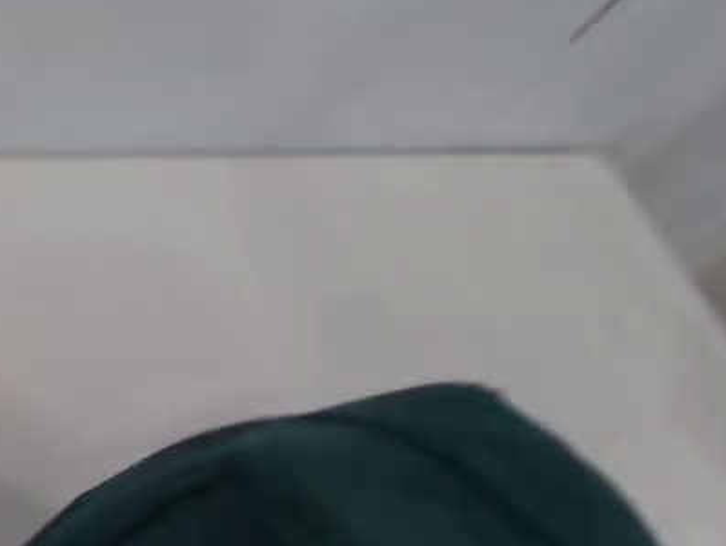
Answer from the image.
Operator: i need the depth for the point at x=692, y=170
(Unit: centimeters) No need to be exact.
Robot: 109 centimeters.
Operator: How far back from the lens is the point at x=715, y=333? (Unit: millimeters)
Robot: 822 millimeters.
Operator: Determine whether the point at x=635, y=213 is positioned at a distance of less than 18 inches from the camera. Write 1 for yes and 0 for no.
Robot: 0
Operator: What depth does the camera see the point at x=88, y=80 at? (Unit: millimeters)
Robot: 433 millimeters.
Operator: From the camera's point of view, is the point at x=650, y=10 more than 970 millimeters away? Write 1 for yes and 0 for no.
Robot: 0
